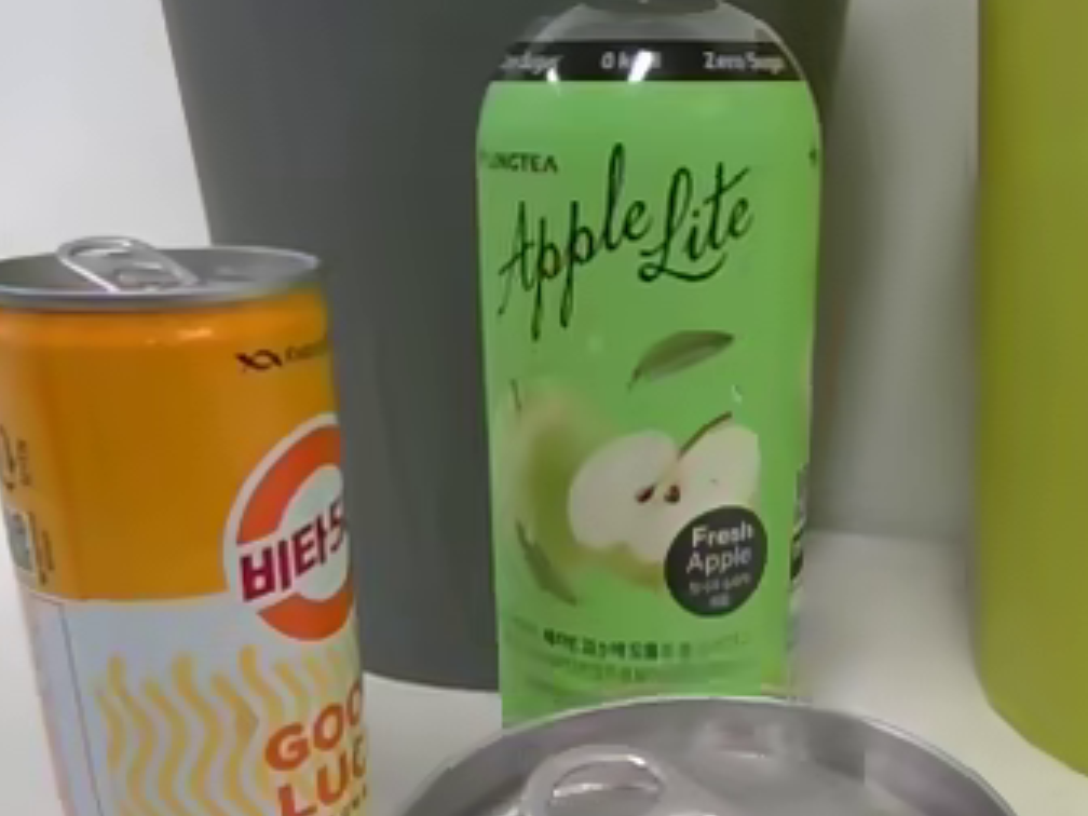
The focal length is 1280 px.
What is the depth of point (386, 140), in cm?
28.7
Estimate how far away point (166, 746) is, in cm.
19.9
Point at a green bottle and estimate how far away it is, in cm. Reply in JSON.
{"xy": [646, 199], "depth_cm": 20.8}
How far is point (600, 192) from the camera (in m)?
0.208
